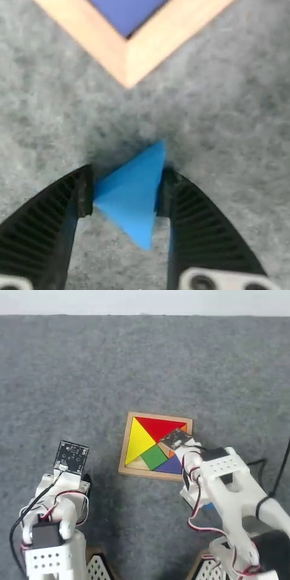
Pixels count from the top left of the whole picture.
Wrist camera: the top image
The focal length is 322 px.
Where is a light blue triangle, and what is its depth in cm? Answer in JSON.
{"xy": [132, 192], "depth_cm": 11.3}
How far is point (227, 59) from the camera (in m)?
0.10
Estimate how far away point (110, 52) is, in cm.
8.9
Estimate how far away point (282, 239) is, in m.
0.13
